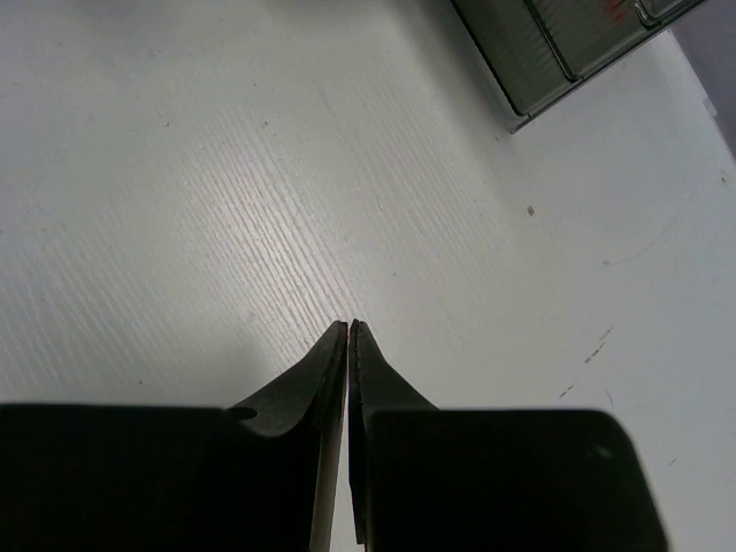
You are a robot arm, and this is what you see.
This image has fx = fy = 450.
**Question:** Depth of the spot at pixel (457, 91) from the viewer? Round it.
**Answer:** 31 cm

**Question:** Depth of the spot at pixel (679, 211) from the viewer? Round it.
**Answer:** 36 cm

**Question:** Depth of the spot at pixel (623, 335) from the viewer? Round it.
**Answer:** 33 cm

**Question:** Depth of the spot at pixel (168, 497) from the viewer? Round it.
**Answer:** 3 cm

